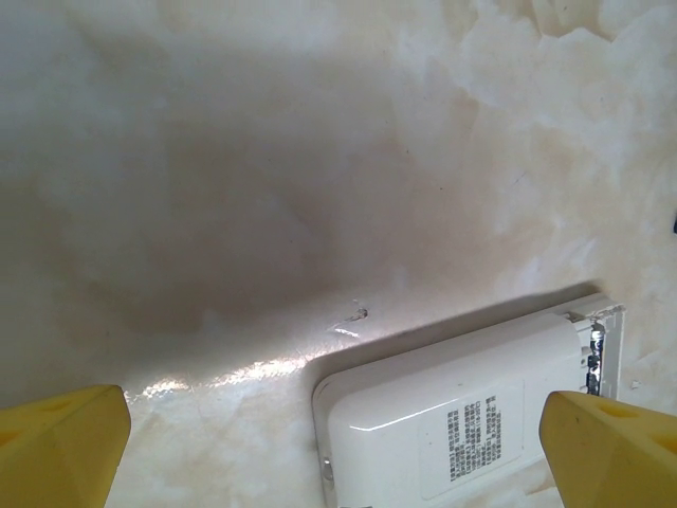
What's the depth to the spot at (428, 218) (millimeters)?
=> Close to 132mm.
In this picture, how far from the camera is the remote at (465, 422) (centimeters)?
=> Approximately 12.9cm.
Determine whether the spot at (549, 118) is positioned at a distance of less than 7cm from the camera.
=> no
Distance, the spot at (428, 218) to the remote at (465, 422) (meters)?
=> approx 0.065m
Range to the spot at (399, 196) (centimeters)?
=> Somewhere near 12.6cm.
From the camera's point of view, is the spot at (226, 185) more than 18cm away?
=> no
